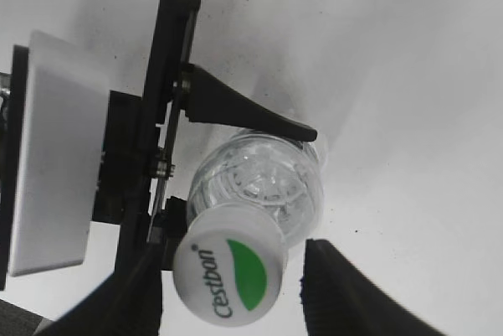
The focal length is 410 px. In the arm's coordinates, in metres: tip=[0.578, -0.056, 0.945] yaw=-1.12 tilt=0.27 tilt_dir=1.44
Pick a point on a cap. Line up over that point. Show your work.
Cap: at (229, 277)
Going straight down, the gripper lands at: (233, 272)
Gap right in the image ≈ 0.002 m
Gap up in the image ≈ 0.006 m
Image right, in the arm's axes = (cos(yaw), sin(yaw)) = (cos(-1.12), sin(-1.12)) = (0.436, -0.900)
Image up, in the arm's axes = (-sin(yaw), cos(yaw)) = (0.900, 0.436)
Move = gap right × image right + gap up × image up = 0.002 × (0.436, -0.900) + 0.006 × (0.900, 0.436) = (0.006, 0.001) m
New position = tip + move = (0.578, -0.056) + (0.006, 0.001) = (0.584, -0.055) m
Distance to move = √(0.006² + 0.001²) = 0.006 m
Lined up to begin with (within 0.02 m)? 0.006 < 0.02, so yes
